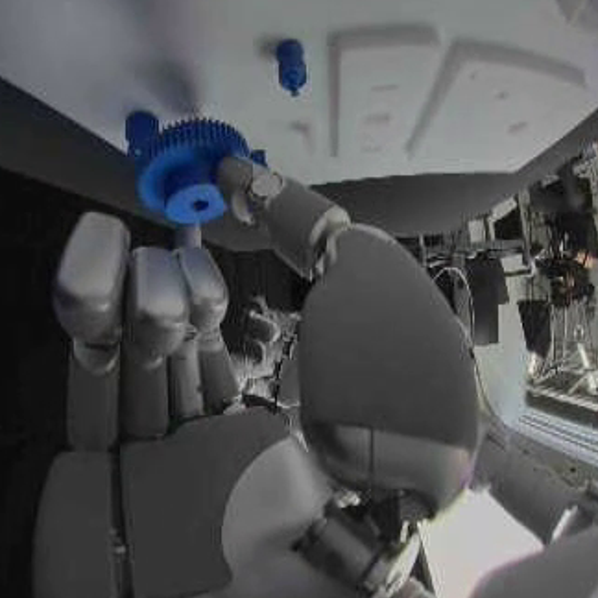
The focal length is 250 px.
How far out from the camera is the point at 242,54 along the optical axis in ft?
0.311

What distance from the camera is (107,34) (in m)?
0.060

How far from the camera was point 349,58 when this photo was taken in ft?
0.320

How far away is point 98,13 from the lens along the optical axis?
0.049m

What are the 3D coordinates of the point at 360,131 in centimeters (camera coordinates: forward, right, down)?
(16.3, 4.8, -9.5)

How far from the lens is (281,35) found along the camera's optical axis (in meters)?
0.088

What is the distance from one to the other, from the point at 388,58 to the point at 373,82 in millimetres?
17

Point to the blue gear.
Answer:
(192,174)

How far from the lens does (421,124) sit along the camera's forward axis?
0.507ft

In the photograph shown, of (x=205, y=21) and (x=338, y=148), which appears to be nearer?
(x=205, y=21)

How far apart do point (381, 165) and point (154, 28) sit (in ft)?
0.685

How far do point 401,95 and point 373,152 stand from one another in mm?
69

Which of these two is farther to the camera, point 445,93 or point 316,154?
point 316,154

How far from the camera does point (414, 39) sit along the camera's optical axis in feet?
0.286

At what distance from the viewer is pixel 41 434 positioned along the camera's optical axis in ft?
1.062

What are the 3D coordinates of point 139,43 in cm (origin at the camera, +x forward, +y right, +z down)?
(7.1, -6.8, -9.3)

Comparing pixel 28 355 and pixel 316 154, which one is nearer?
pixel 316 154

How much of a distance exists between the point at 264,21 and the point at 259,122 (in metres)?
0.074
